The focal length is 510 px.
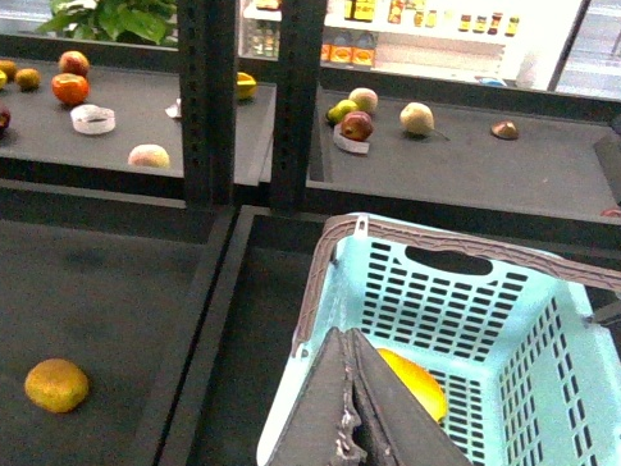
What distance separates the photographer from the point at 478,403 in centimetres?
65.3

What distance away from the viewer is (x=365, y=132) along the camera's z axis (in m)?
1.249

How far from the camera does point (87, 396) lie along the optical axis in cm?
60.4

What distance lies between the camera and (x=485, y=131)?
1446 millimetres

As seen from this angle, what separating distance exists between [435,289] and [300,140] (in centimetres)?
31.8

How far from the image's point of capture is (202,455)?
1.825ft

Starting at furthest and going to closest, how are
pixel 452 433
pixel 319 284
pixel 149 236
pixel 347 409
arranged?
1. pixel 149 236
2. pixel 452 433
3. pixel 319 284
4. pixel 347 409

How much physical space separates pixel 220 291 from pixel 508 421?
15.49 inches

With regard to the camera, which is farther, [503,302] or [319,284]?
[503,302]

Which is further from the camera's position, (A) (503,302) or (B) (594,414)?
(A) (503,302)

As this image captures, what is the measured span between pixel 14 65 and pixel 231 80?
38.15 inches

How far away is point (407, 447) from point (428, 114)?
4.404ft

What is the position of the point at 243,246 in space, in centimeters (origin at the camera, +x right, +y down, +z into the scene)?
(-10.3, 2.1, 78.2)

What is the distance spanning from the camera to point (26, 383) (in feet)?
1.905

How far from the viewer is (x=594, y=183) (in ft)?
4.066

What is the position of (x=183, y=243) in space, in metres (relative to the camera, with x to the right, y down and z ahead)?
(-0.219, 0.019, 0.874)

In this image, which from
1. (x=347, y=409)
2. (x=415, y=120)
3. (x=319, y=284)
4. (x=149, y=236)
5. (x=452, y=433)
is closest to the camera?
(x=347, y=409)

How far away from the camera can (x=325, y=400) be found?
3.08 inches

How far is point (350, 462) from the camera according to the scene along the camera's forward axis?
2.63 inches

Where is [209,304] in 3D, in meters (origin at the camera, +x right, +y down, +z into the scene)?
(-0.135, 0.095, 0.677)

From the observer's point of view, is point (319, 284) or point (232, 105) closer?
point (319, 284)

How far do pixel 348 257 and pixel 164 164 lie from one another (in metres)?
0.521

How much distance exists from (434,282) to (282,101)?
34.9cm
